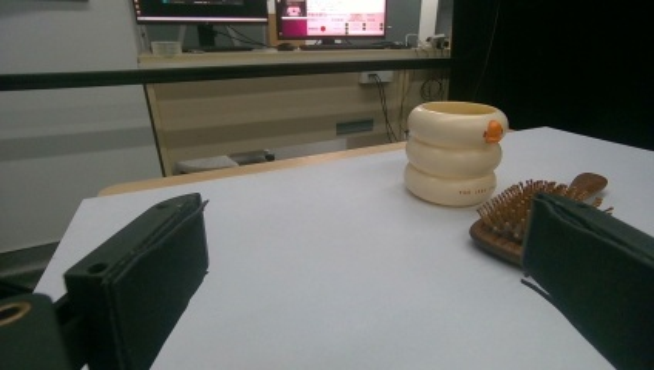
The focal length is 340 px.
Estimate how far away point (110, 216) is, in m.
0.35
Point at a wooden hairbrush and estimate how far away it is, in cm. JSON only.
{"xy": [498, 228], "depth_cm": 27.7}
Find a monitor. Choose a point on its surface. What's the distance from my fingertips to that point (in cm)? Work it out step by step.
Where the fingertips would meet: at (356, 207), depth ≈ 11.4 cm
Monitor: at (327, 20), depth ≈ 177.3 cm
Ahead = object depth - fingertip depth = 177.3 - 11.4 = 165.9 cm
Right of the fingertips ≈ -0.9 cm
Down from the fingertips ≈ -88.2 cm
Total distance = sqrt(ahead^2 + right^2 + down^2) = sqrt(165.9^2 + (-0.9)^2 + (-88.2)^2) = 187.9 cm
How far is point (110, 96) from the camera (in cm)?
120.7
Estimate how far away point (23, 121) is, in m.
1.13
